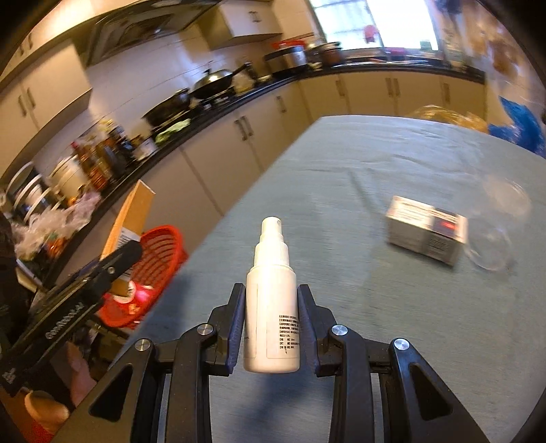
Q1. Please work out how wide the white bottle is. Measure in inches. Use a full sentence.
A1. The white bottle is approximately 1.0 inches in width.

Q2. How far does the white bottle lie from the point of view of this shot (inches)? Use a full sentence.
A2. The white bottle sits 3.7 inches from the camera.

